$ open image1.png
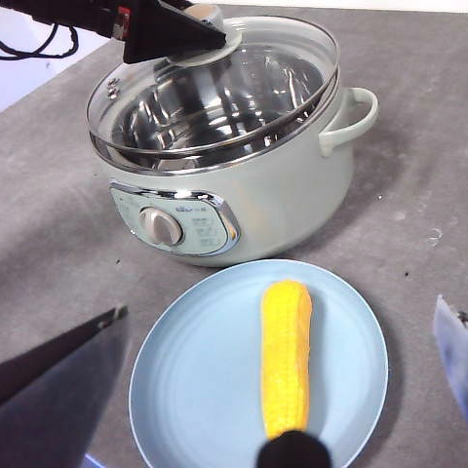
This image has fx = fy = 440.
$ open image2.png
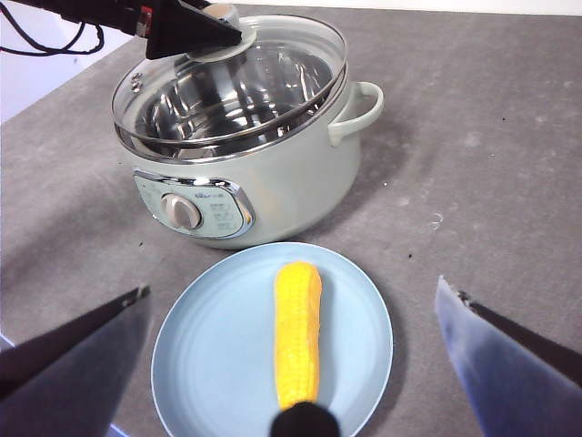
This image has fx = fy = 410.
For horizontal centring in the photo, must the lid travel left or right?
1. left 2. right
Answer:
2
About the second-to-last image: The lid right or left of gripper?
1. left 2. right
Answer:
1
